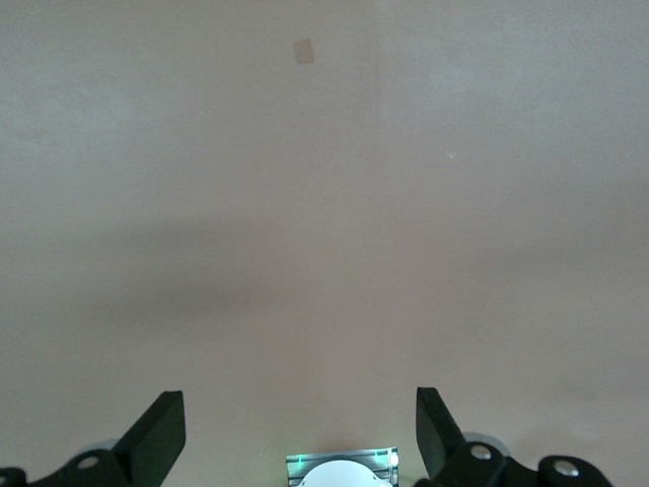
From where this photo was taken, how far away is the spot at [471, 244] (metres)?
Its depth is about 0.589 metres.

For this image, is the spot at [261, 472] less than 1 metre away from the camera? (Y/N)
Y

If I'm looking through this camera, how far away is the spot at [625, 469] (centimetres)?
71.4 centimetres or so.

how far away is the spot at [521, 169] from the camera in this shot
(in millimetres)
560 millimetres.

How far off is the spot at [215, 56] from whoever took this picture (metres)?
It's 0.510 metres away.

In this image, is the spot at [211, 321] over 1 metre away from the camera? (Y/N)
N

